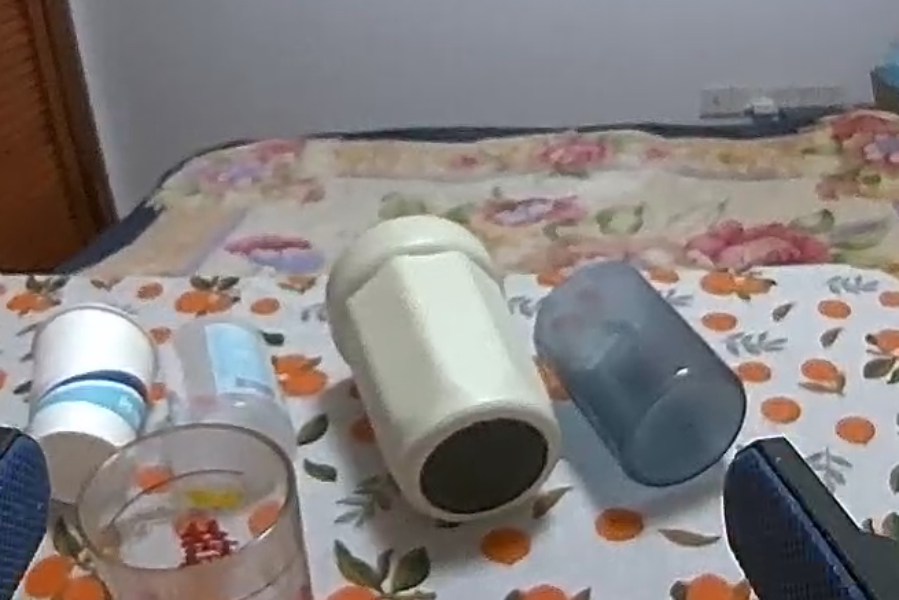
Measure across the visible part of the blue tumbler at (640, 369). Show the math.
Real span ≈ 6.1 cm
Endpoints: (583, 416), (692, 329)
Apparent span = sqrt((692 - 583)^2 + (416 - 329)^2) = 139 px
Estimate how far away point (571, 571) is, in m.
0.31
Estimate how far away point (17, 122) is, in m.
1.32
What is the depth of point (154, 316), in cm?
54.0
